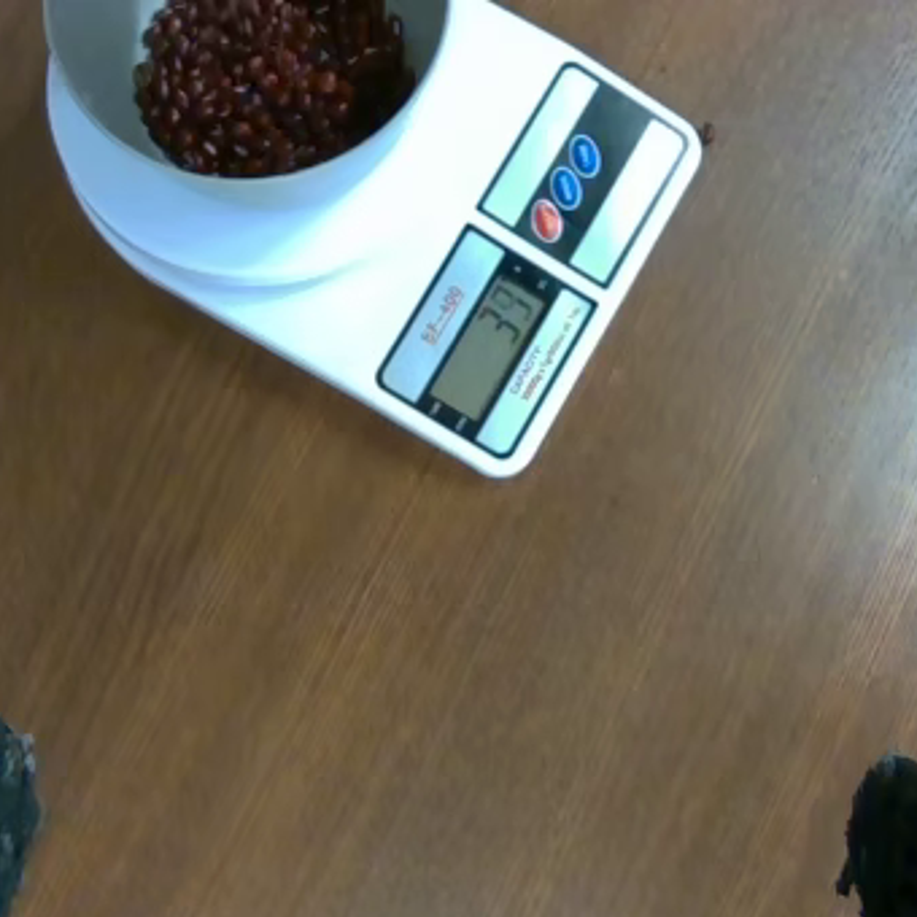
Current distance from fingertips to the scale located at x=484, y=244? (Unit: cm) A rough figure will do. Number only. 25
